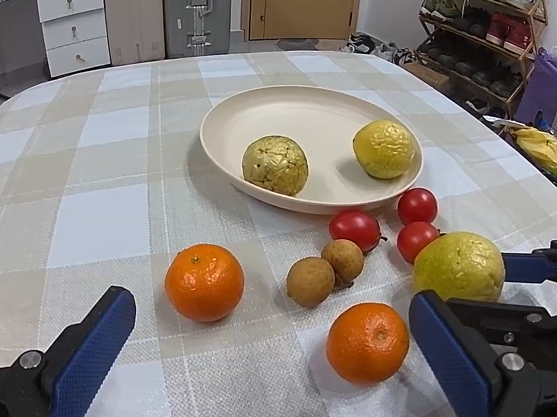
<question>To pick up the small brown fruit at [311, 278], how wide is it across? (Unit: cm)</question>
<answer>3.0 cm</answer>
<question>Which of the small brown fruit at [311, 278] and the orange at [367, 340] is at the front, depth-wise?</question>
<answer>the orange</answer>
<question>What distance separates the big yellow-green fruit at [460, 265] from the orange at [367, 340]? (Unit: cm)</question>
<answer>7.6 cm</answer>
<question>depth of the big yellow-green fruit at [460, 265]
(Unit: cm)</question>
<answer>17.7 cm</answer>
